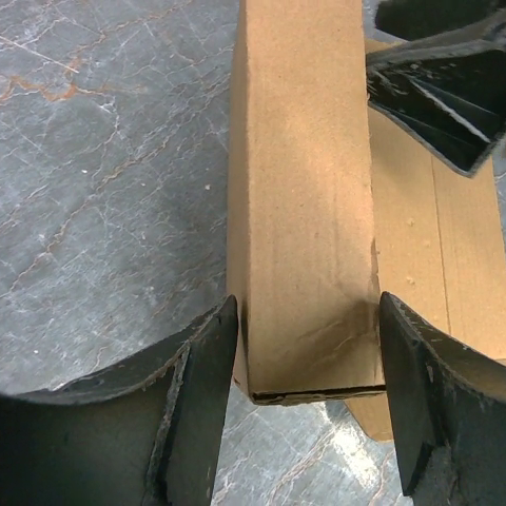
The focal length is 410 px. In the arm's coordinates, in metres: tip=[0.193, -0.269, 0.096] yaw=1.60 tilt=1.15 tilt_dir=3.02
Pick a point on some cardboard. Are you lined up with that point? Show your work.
Cardboard: pixel (300, 220)
Where the gripper would land if lowered straight down: (306, 308)
Gap right in the picture ≈ -0.005 m
Gap up in the picture ≈ 0.029 m
Picture right, in the arm's axes = (cos(yaw), sin(yaw)) = (cos(1.60), sin(1.60)) = (-0.029, 1.000)
Picture up, in the arm's axes = (-sin(yaw), cos(yaw)) = (-1.000, -0.029)
Move = gap right × picture right + gap up × picture up = -0.005 × (-0.029, 1.000) + 0.029 × (-1.000, -0.029) = (-0.029, -0.006) m
Goal = tip + move = (0.193, -0.269) + (-0.029, -0.006) = (0.164, -0.275) m
Distance to move = √((-0.029)² + (-0.006)²) = 0.030 m
Lined up (within 0.02 m)? 0.030 ≥ 0.02, so no
